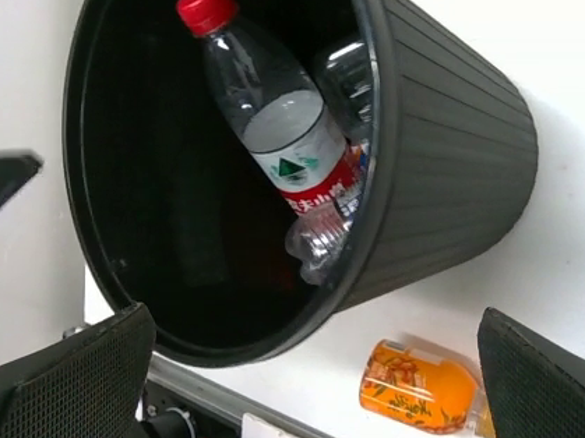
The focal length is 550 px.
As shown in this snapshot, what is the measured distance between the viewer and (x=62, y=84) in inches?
34.54

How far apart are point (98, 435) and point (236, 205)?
30.3cm

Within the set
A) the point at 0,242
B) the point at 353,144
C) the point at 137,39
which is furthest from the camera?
the point at 0,242

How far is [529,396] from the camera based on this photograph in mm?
103

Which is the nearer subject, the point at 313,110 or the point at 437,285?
the point at 313,110

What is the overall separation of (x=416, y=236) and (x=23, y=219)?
29.97 inches

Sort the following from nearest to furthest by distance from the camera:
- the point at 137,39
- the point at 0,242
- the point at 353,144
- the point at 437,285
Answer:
1. the point at 137,39
2. the point at 353,144
3. the point at 437,285
4. the point at 0,242

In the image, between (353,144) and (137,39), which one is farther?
(353,144)

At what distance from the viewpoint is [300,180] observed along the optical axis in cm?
37.9

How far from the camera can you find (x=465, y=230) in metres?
0.334

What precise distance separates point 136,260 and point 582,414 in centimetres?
30.9

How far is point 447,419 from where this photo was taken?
0.413 metres

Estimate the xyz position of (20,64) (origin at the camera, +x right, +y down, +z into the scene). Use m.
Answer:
(-0.390, -0.221, 0.831)

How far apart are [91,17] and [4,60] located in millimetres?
570

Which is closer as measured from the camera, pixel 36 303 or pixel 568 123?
pixel 568 123

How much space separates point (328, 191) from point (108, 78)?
159 mm

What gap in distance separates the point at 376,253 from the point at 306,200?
0.524ft

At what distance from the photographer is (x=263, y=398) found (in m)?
0.638

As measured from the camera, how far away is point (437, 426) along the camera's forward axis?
41.7 cm

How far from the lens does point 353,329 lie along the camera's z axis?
1.784 ft

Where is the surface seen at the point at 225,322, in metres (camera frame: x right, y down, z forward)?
(-0.039, 0.061, 0.321)

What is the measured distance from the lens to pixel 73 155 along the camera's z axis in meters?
0.354

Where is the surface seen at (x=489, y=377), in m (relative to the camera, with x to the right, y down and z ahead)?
(0.050, 0.040, 0.132)
